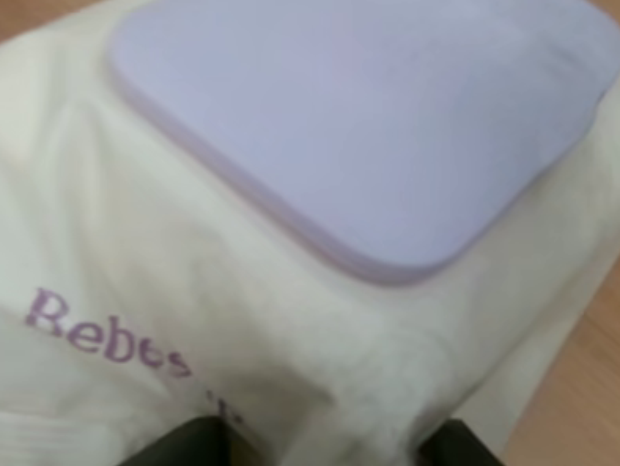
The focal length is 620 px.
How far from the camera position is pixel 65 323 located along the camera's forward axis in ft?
0.384

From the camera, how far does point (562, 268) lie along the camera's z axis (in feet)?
0.408

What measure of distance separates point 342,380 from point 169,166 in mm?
46

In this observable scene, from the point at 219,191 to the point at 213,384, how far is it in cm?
3.4

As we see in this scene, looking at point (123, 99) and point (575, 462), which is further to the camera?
point (575, 462)

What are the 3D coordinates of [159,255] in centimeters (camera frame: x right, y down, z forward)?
(-2.5, 0.4, 10.8)

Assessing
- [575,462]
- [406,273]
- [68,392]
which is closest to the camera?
[406,273]

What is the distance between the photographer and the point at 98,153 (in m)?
0.113

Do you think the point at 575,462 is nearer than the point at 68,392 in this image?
No

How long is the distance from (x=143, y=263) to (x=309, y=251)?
0.029 m

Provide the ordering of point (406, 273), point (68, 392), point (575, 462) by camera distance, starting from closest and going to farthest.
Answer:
point (406, 273), point (68, 392), point (575, 462)

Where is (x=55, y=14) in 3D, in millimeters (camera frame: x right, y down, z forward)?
(-87, -75, 232)

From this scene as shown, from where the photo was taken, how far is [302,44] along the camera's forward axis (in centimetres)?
12.6

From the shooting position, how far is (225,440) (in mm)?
114

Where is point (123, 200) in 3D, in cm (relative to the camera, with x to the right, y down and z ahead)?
(-3.2, -0.5, 11.1)

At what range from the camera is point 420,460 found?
0.102 meters

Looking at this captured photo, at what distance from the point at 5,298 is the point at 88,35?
0.051 meters

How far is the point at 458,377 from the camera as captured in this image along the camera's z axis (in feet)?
0.346

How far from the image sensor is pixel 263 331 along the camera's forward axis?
0.100 m

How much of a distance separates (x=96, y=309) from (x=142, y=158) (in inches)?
1.13

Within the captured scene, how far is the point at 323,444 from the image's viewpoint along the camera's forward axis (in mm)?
97

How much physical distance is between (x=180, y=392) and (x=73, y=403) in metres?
0.022

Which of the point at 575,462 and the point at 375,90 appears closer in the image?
the point at 375,90
